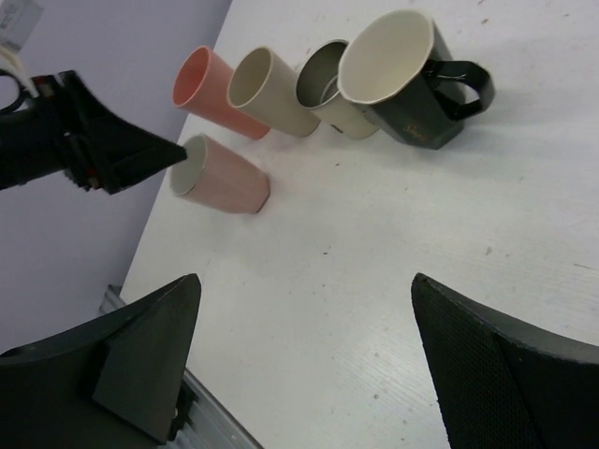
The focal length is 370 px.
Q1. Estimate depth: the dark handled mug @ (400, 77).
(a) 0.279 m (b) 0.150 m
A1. (a)

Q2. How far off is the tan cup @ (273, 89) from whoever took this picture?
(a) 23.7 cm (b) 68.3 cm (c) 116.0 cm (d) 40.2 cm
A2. (d)

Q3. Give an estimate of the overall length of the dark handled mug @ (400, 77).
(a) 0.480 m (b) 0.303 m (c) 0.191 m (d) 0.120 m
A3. (d)

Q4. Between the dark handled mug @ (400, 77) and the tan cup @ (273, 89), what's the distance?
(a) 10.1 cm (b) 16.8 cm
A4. (b)

